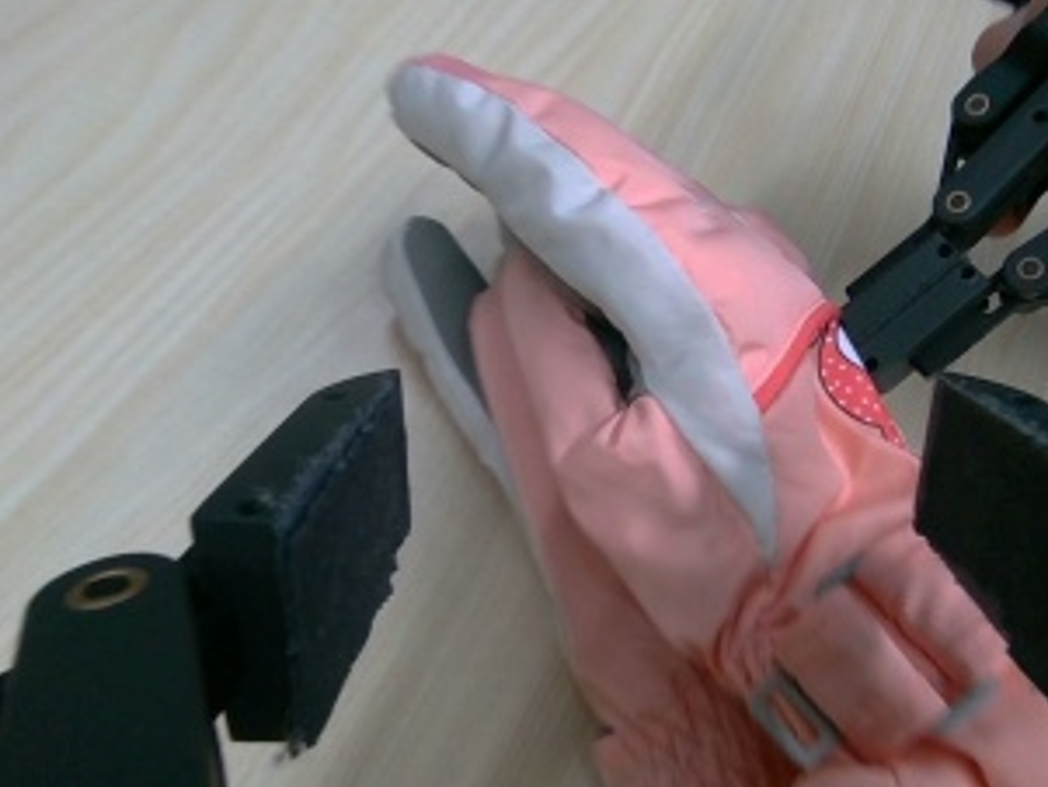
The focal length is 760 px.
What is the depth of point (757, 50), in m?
0.31
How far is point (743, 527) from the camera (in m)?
0.14
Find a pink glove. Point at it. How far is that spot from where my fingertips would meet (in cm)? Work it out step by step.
Where the fingertips would meet: pixel (663, 423), depth ≈ 11.4 cm
Pink glove: pixel (781, 635), depth ≈ 13.2 cm
Ahead = object depth - fingertip depth = 13.2 - 11.4 = 1.8 cm
Right of the fingertips ≈ 2.2 cm
Down from the fingertips ≈ 3.9 cm
Distance = sqrt(ahead^2 + right^2 + down^2) = sqrt(1.8^2 + 2.2^2 + 3.9^2) = 4.8 cm
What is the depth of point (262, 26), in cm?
26.6
